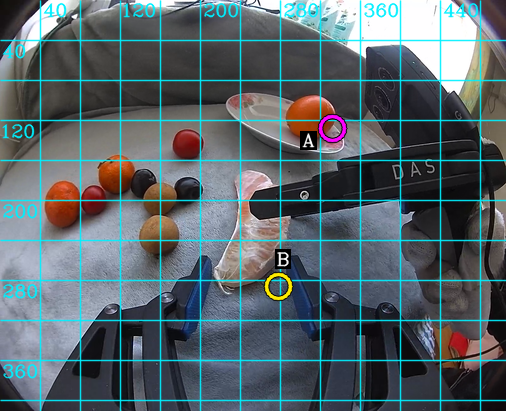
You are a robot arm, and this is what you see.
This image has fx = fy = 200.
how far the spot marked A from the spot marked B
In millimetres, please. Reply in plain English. Straight line: 265 mm.
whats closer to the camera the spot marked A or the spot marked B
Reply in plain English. I'd say the spot marked B.
